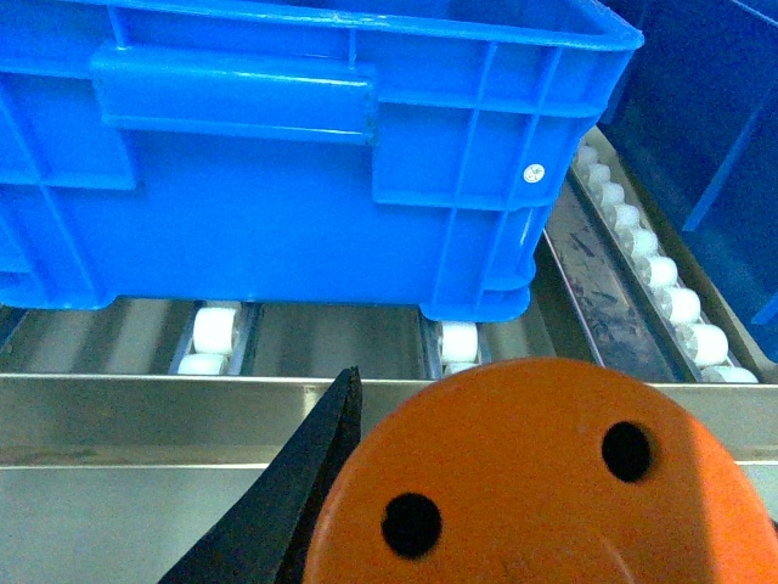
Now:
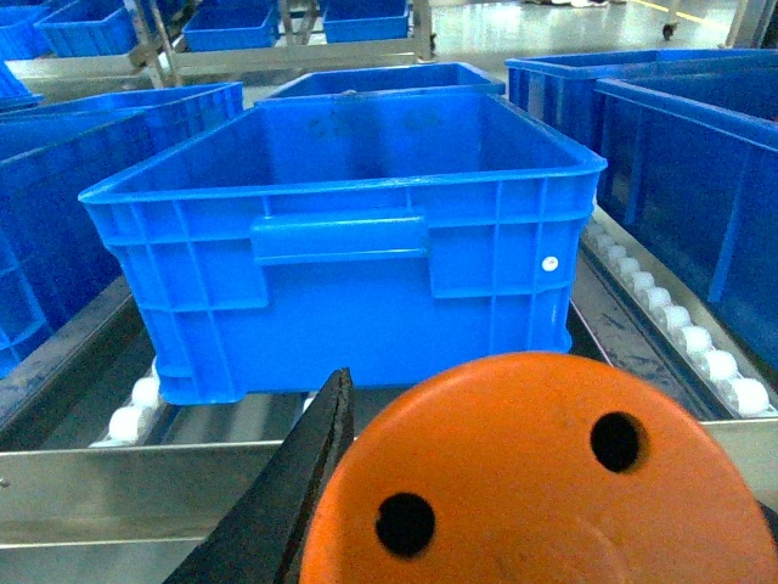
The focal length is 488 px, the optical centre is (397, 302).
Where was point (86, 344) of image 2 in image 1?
out of view
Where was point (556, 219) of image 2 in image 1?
[557, 113]
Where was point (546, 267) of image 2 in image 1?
[528, 177]
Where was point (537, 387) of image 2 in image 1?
moved
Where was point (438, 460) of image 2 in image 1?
moved
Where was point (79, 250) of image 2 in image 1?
out of view
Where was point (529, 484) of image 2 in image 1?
moved
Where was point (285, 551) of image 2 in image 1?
on the gripper
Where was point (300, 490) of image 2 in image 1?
on the gripper
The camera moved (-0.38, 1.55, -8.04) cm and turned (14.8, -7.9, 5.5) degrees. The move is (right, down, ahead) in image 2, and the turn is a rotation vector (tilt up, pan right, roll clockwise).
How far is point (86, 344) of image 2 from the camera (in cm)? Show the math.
In image 1: out of view, so can't triangulate
Depth ≈ 42.1 cm
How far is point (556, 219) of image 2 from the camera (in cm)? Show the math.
In image 1: (557, 113)
Lens distortion: small
With the camera's turn undone = (557, 113) rotated by (-14.8, 7.9, -5.5) degrees = (609, 224)
Parallax in x = 609 − 556 = 53 px
Pixels from centre = 609 − 397 = 212 px
Depth = (focal length × move right − pixels from centre × move ahead) ÷ parallax = (488 × (-0.38) − 212 × (-8.04)) ÷ 53 = (-185.44 − (-1704.48)) ÷ 53 = 1519.04 ÷ 53 = 28.7 cm
